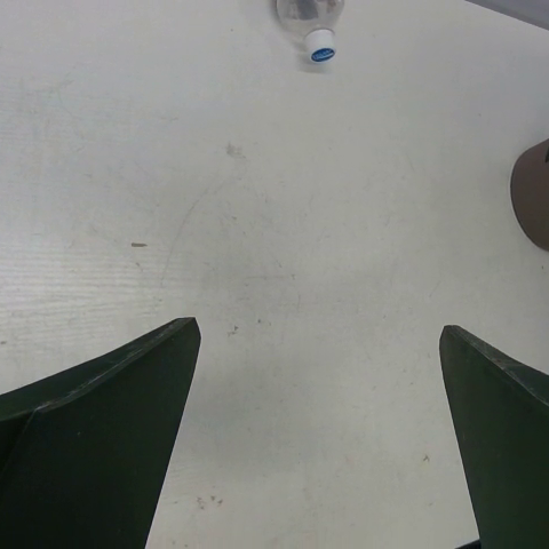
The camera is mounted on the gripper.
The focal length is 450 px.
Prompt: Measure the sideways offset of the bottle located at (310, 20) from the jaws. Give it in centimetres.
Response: left by 2.4

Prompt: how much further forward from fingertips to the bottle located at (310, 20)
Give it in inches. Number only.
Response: 16.4

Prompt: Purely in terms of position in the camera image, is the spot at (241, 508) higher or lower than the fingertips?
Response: lower

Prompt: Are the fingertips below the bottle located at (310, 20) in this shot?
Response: yes

